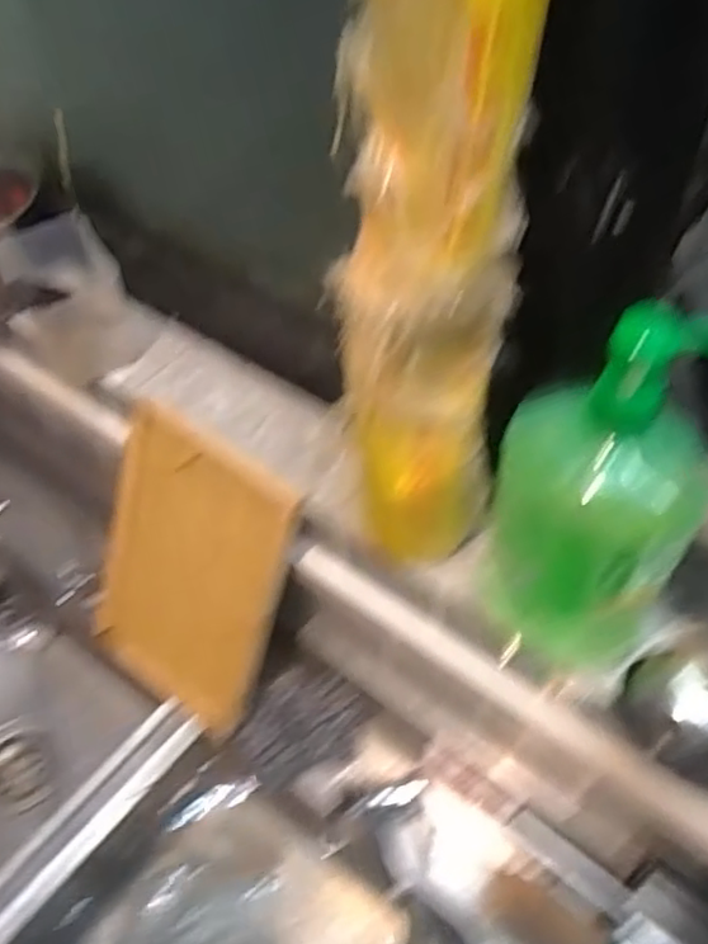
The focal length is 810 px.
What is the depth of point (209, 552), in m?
0.760
